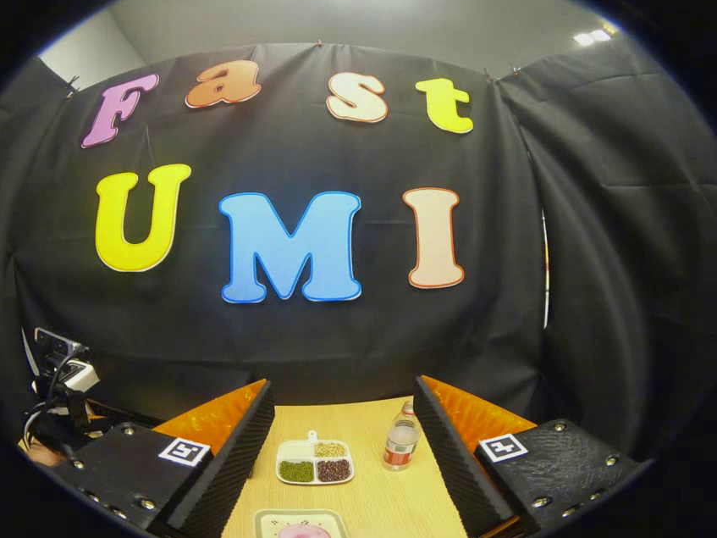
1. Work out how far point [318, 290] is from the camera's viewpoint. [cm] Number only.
61.3
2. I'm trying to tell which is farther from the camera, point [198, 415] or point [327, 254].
point [327, 254]
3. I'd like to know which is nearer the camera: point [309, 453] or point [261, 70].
point [309, 453]
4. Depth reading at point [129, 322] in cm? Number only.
50.8
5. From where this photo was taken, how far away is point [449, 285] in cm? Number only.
68.1
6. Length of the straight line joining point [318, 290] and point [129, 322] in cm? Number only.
52.4
